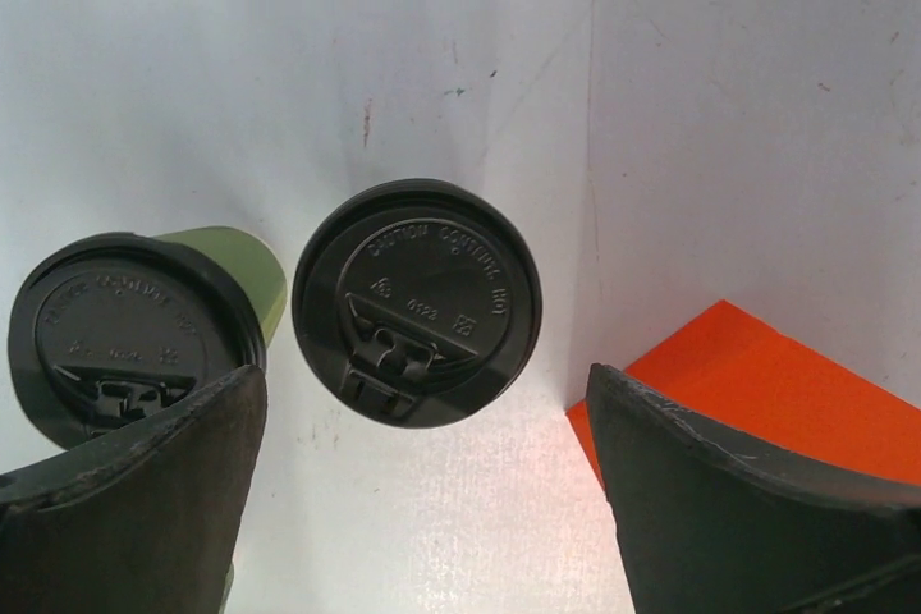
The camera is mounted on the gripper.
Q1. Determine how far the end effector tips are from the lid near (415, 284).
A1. 4.2 centimeters

